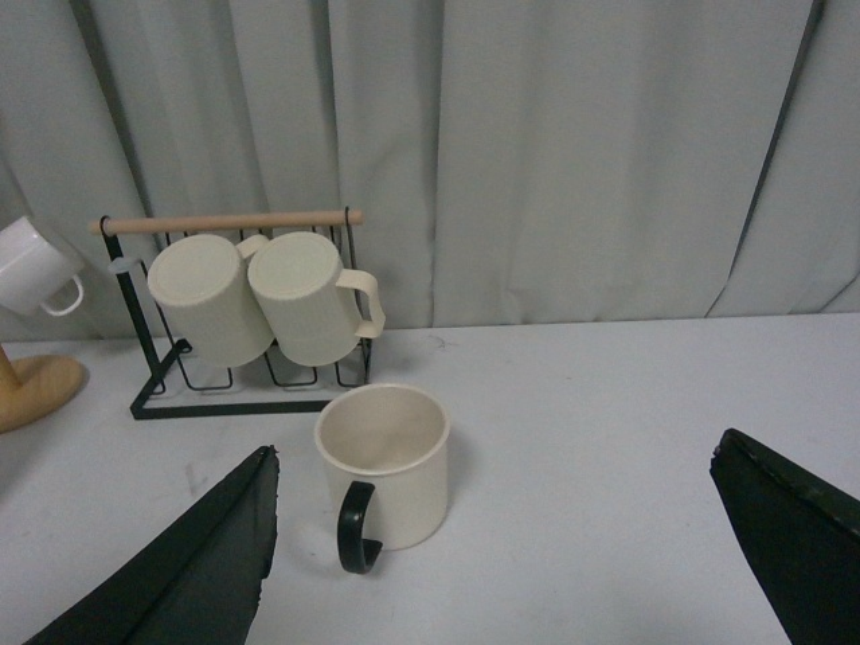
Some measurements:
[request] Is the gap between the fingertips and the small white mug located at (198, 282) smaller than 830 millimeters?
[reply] yep
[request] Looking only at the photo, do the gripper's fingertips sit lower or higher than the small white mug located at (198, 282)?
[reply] In the photo, the gripper's fingertips appear lower than the small white mug located at (198, 282).
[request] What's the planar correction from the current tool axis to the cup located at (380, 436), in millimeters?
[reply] The gripper should go 49 millimeters to the left and 220 millimeters down.
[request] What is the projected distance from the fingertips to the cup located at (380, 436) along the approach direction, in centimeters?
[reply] 25.3 centimeters from the fingertips.
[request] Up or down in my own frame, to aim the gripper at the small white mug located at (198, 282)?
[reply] The gripper should go down.
